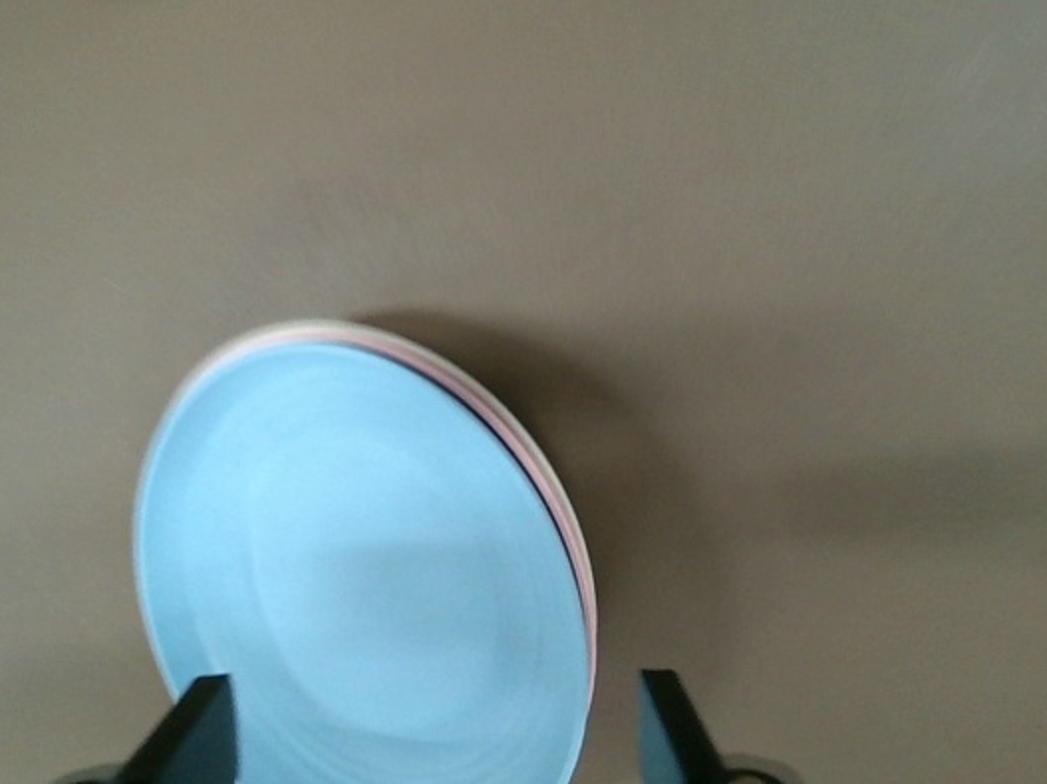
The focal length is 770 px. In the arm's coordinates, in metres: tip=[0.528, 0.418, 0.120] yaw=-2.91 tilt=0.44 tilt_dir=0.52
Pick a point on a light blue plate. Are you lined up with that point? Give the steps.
Light blue plate: pixel (348, 550)
Where the gripper would land: (563, 544)
Error right in the picture ≈ -0.085 m
Error up in the picture ≈ -0.019 m
Picture right, in the arm's axes = (cos(yaw), sin(yaw)) = (cos(-2.91), sin(-2.91)) = (-0.973, -0.230)
Picture up, in the arm's axes = (-sin(yaw), cos(yaw)) = (0.230, -0.973)
Move = error right · picture right + error up · picture up = -0.085 · (-0.973, -0.230) + (-0.019) · (0.230, -0.973) = (0.078, 0.038) m
Target = tip + move = (0.528, 0.418) + (0.078, 0.038) = (0.606, 0.456) m
Length of the move = √(0.078² + 0.038²) = 0.087 m
Lined up (within 0.02 m)? 0.087 ≥ 0.02, so no
